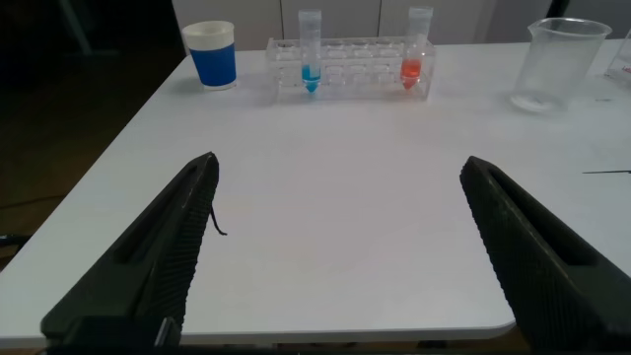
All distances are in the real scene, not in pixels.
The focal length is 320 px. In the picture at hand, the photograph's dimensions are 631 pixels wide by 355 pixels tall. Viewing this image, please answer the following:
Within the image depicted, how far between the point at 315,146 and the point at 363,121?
0.088 meters

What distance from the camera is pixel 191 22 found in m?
1.168

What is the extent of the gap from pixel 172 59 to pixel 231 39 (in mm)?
2683

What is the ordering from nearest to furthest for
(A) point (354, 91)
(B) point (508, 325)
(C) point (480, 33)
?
1. (B) point (508, 325)
2. (A) point (354, 91)
3. (C) point (480, 33)

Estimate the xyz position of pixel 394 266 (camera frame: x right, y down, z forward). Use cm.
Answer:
(7.0, 7.4, 26.0)

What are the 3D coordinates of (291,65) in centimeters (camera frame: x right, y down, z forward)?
(-2.6, -15.8, 45.4)

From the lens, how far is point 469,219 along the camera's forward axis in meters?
0.296

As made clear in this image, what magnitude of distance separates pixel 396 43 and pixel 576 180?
0.966ft

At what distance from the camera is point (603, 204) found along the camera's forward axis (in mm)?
307

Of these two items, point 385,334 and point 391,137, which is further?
point 391,137

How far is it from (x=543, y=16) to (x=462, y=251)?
1273 mm

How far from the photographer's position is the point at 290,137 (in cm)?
41.2

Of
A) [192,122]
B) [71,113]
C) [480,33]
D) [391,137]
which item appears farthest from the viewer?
[71,113]

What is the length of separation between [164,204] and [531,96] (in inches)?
20.18

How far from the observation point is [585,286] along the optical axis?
0.061 meters

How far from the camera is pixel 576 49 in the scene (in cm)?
38.9

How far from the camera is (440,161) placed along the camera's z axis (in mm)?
366

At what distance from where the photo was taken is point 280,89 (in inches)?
19.36

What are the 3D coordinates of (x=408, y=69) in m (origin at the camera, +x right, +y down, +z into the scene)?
(0.142, -0.154, 0.457)

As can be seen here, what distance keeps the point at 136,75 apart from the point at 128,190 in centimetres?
265.4

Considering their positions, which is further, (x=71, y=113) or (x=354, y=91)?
(x=71, y=113)

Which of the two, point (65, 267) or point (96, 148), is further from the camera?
point (96, 148)

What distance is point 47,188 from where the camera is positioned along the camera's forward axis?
5.057 ft
